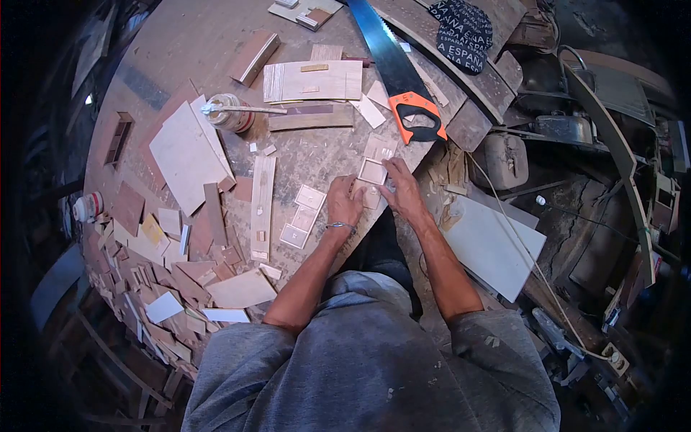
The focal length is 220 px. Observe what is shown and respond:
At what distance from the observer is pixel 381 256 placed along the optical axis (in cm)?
75.0

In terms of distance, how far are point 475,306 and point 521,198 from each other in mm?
1298

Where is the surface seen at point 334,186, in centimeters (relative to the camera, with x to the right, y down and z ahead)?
(-5.2, -8.0, 47.6)

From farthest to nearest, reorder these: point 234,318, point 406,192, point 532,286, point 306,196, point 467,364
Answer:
point 532,286, point 234,318, point 306,196, point 406,192, point 467,364

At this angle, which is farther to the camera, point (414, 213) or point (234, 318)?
point (234, 318)

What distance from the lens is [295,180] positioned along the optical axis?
1.684ft

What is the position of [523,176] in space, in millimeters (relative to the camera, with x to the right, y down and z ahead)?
(917, -264, 955)

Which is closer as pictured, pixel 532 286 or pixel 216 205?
pixel 216 205

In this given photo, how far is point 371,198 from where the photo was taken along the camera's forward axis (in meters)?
0.541

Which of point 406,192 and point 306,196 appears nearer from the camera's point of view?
point 406,192

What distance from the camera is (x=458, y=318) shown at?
1.092ft

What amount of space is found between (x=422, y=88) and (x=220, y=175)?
0.542 m

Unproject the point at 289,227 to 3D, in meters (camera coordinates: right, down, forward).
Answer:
(-0.171, 0.011, 0.535)

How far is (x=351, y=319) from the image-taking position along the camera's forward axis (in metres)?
0.329

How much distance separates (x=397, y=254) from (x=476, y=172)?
31.62 inches

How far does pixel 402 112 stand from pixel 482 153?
81.5 centimetres

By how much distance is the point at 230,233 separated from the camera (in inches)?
20.65

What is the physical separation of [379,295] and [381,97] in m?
0.472

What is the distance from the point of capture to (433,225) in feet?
1.454

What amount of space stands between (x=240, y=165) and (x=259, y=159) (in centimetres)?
5.8

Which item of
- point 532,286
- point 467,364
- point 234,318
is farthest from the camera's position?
point 532,286

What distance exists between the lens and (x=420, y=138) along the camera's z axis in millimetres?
496

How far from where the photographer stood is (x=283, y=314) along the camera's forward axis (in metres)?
0.331
